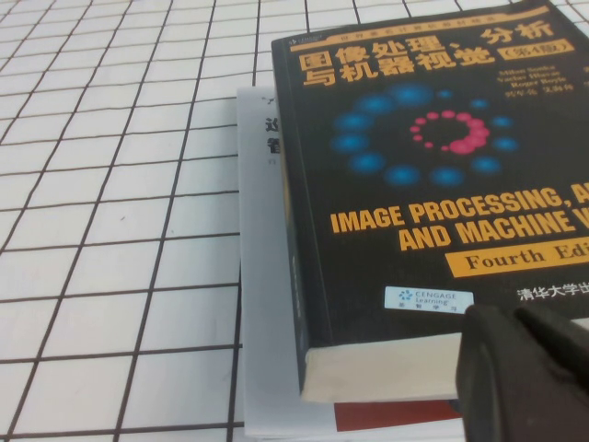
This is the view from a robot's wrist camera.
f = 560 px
### The surface at 190,106 is further than the surface at 163,261 by how much? Tell me briefly.
By about 12.9 centimeters.

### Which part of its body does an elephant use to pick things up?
An elephant uses its trunk to pick things up.

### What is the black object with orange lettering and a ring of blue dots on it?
A thick textbook

### Verify: the surface at 303,278 has smaller depth from the camera than the surface at 410,106.
Yes

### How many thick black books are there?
There is one thick black book.

### Am I right that the surface at 138,229 is closer to the camera than the white book at 262,277, or not?
No

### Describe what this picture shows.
A thick black textbook on image processing rests on top of a white book on a surface with a white grid pattern and dark lines, with part of a dark gripper at the lower right.

